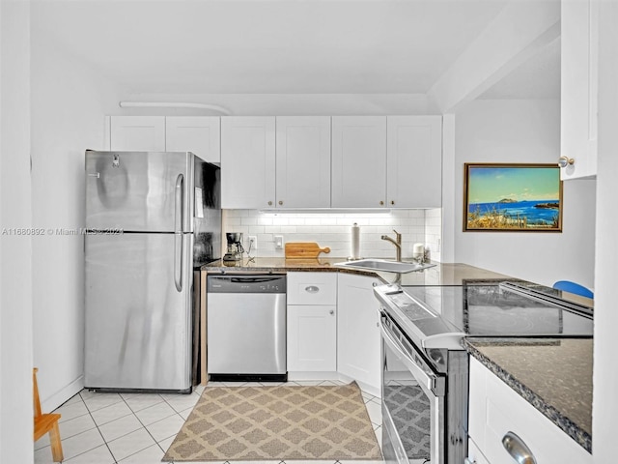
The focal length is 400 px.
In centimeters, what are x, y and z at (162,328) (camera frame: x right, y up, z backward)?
(-107, -70, -293)

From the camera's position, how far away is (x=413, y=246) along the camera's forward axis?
12.4ft

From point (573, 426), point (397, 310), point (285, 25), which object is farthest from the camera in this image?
point (285, 25)

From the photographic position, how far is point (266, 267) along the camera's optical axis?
3.16m

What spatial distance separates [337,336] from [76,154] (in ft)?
7.98

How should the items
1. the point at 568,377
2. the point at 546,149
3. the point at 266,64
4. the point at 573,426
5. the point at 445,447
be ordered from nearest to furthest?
the point at 573,426
the point at 568,377
the point at 445,447
the point at 266,64
the point at 546,149

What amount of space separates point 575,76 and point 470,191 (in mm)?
2863

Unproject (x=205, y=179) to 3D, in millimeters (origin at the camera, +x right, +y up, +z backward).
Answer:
(-836, 424, -3229)

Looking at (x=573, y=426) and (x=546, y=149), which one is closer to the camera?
(x=573, y=426)

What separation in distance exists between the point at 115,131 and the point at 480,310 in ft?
10.7

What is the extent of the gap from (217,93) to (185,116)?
1.22 ft

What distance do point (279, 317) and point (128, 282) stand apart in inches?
45.1

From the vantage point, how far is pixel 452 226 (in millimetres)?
3498

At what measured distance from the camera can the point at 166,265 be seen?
2912 millimetres

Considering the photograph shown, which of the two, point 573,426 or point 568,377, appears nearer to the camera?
point 573,426

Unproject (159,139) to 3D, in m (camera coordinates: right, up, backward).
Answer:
(-1.32, 0.81, -3.53)

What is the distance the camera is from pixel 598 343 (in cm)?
59

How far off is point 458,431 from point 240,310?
7.26 feet

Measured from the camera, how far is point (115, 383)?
9.64 ft

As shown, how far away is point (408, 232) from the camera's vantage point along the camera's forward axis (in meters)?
3.81

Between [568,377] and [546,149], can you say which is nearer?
[568,377]

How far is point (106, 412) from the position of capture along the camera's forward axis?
8.82 ft

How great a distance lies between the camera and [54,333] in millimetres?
2742
